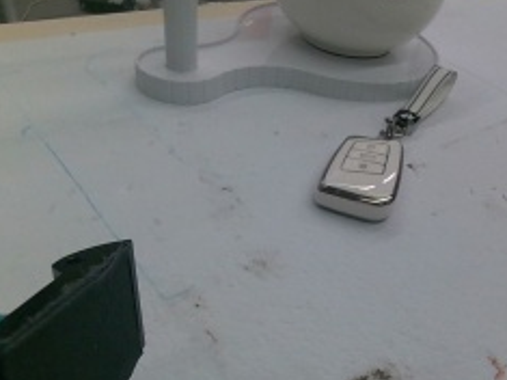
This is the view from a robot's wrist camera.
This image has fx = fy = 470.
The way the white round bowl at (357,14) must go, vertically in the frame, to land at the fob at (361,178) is down.
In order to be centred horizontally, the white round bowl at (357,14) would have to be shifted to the left.
